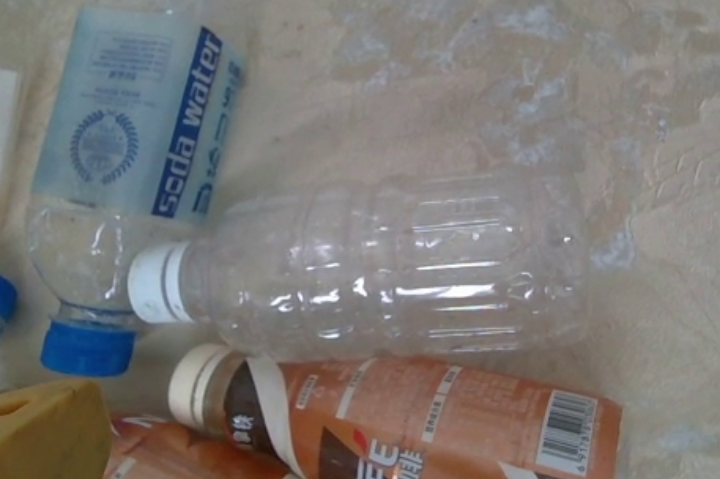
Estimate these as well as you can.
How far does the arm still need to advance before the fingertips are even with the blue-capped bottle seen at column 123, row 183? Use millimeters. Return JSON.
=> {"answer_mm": 134}
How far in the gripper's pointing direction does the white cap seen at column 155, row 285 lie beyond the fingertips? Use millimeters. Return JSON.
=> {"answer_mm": 115}
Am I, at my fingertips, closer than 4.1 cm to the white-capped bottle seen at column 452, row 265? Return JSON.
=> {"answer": false}
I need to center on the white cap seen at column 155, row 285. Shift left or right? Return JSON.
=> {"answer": "left"}
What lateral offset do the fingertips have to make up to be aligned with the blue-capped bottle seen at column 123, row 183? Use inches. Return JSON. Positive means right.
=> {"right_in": -4.3}
